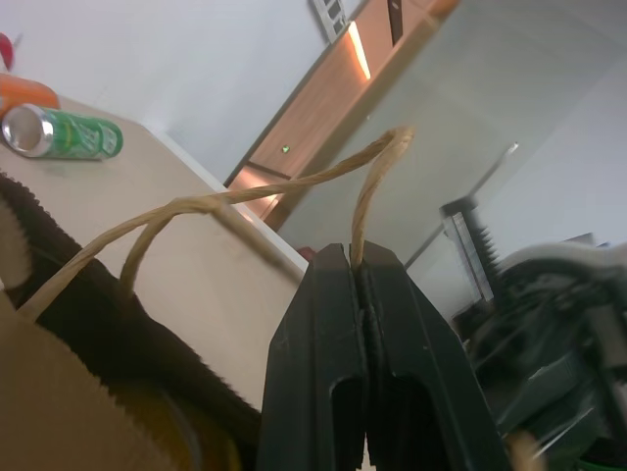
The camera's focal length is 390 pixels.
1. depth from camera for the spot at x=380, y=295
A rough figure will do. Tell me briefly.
The depth is 7 centimeters.
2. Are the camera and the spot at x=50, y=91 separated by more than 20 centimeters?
Yes
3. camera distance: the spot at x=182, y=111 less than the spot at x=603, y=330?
No
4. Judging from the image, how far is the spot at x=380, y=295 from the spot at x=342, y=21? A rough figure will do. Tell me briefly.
I get 123 centimeters.
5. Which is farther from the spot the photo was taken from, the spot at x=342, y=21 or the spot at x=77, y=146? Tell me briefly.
The spot at x=342, y=21 is farther.
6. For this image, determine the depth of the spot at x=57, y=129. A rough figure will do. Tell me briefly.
About 40 centimeters from the camera.
